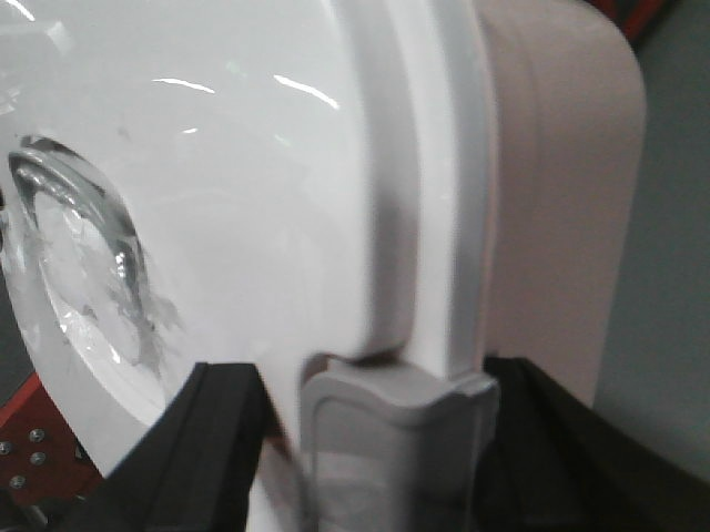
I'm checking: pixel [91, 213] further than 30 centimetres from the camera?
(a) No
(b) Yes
a
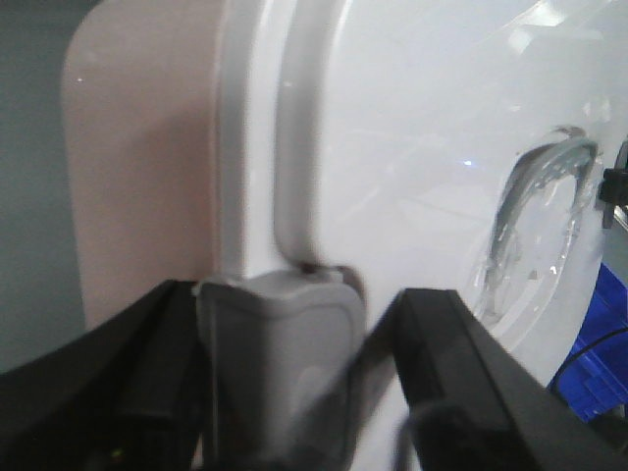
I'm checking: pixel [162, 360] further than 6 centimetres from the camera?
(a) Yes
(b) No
a
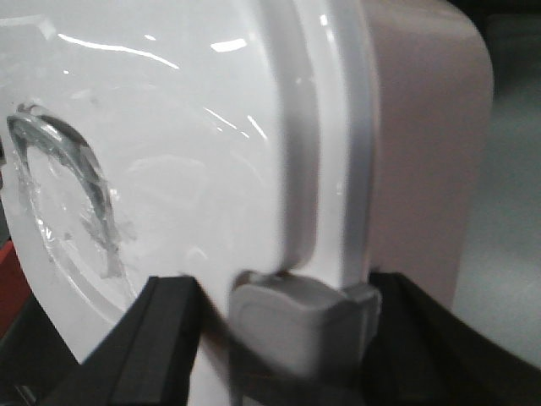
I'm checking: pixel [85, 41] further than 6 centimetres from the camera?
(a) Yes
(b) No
a
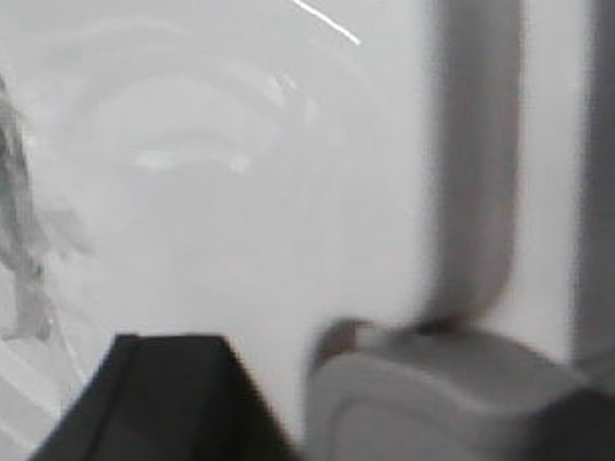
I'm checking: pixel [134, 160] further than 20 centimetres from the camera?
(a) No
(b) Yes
a
